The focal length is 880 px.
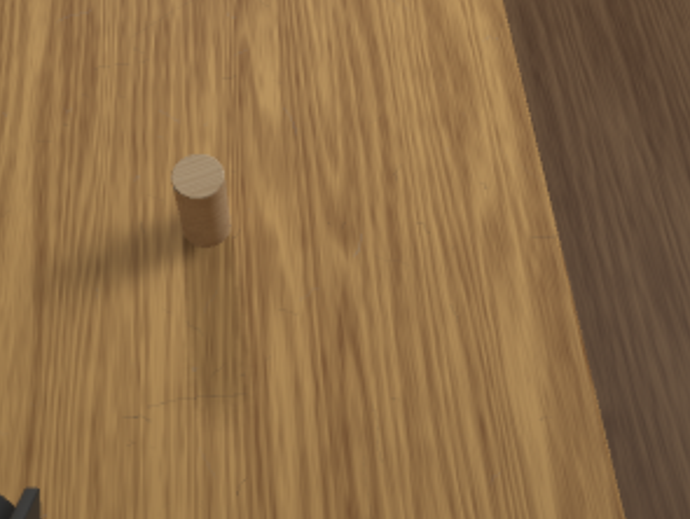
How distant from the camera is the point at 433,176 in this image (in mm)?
400

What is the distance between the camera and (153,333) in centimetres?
35.9

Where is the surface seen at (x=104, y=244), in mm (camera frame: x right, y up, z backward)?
(-105, 7, -376)

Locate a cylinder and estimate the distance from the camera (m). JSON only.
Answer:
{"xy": [202, 199], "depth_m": 0.341}

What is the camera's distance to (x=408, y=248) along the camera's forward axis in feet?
1.26

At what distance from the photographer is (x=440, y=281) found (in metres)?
0.38

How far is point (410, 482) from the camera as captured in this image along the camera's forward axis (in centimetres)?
33.9

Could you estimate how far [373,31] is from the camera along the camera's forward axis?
1.430 ft

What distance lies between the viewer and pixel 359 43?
0.43 m

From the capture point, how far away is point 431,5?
44.5cm
